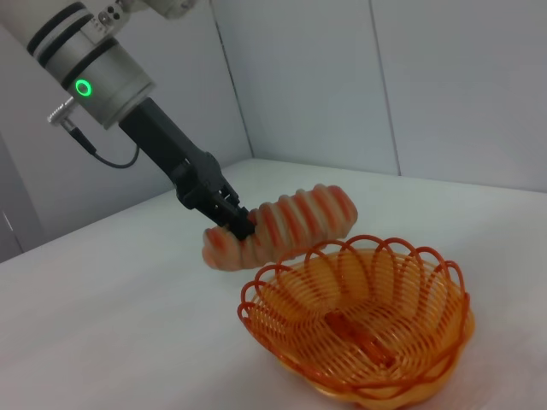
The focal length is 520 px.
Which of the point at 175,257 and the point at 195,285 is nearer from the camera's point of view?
the point at 195,285

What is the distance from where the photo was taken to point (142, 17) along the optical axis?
896 mm

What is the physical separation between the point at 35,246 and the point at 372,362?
756 mm

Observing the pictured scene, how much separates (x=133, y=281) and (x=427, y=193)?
1.190 ft

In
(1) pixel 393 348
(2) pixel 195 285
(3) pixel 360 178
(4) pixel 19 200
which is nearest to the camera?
(1) pixel 393 348

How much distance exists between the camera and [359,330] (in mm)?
384

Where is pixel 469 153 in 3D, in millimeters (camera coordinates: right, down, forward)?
(217, -60, 593)

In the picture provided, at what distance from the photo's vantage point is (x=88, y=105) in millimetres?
398

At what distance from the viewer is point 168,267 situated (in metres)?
0.62

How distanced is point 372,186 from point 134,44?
0.50 m

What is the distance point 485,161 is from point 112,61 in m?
0.41

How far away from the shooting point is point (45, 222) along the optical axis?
89.2 cm

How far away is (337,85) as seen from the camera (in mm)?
741

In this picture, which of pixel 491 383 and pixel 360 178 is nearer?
pixel 491 383

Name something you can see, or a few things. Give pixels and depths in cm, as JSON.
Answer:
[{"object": "long bread", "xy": [286, 224], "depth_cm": 46.8}, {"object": "pale wall", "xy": [410, 77], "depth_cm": 62.0}]

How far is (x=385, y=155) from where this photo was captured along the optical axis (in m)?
0.71

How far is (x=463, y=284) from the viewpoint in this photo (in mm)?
404

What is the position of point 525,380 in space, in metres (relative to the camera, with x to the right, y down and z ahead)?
(0.146, 0.104, 0.310)
